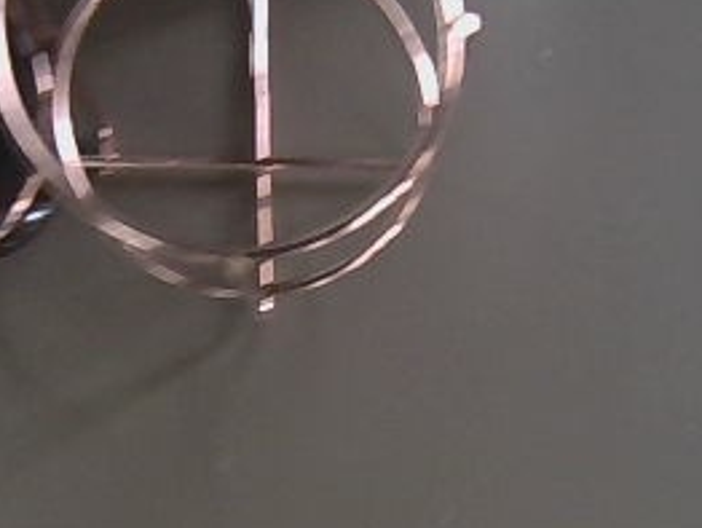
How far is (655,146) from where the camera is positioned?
0.36 m

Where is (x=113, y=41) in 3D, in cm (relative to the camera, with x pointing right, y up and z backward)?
(-6.6, 6.2, -35.9)

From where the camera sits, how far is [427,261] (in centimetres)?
35.3

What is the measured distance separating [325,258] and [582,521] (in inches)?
4.07

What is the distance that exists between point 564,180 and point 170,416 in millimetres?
130

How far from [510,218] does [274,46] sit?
0.08m

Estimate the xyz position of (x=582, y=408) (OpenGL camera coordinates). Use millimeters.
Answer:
(65, -41, -349)

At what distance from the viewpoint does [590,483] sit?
34.6cm

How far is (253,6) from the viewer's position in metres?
0.36

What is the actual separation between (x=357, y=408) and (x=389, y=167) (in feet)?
0.22

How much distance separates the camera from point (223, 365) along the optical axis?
13.66 inches

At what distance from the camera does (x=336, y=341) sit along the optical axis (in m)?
0.35

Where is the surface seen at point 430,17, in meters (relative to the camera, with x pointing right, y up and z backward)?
(0.023, 0.070, -0.362)

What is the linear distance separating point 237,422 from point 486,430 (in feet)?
0.23

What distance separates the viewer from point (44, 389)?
13.56 inches

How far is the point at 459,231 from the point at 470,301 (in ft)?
0.07

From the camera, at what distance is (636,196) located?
357 millimetres

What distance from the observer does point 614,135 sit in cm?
35.9
